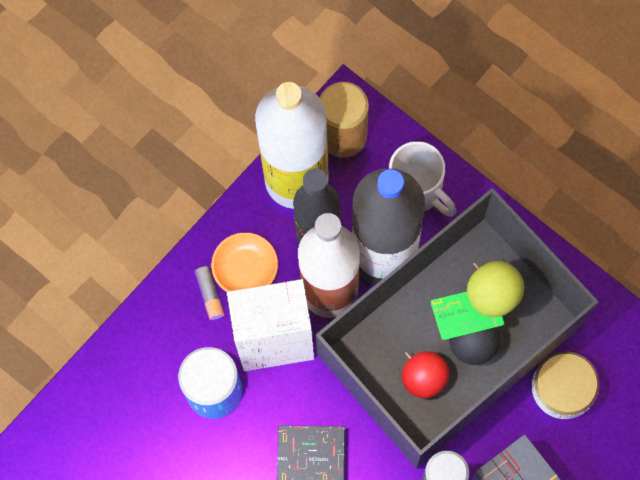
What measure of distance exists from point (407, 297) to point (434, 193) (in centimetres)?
14.6

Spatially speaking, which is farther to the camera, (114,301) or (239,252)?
(114,301)

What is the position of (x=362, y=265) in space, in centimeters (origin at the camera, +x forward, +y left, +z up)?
(202.2, -5.6, -3.4)

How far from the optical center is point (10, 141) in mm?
2828

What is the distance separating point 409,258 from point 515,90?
0.962 metres

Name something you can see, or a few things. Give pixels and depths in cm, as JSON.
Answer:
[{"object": "bottle", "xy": [291, 139], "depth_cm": 187.3}]

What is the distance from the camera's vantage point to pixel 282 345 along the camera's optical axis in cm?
193.7

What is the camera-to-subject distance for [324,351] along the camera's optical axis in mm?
1971

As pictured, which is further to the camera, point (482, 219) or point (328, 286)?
point (482, 219)

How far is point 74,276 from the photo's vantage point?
275.3 centimetres

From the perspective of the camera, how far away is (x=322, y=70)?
2.859 meters

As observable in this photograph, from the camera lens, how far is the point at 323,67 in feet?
9.385

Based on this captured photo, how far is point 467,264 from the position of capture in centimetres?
208.0

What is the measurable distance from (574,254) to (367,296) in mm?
319

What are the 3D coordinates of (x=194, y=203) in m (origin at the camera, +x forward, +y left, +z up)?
(2.789, 0.228, 0.066)

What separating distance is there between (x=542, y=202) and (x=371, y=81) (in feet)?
1.275

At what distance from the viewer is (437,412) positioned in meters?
2.023
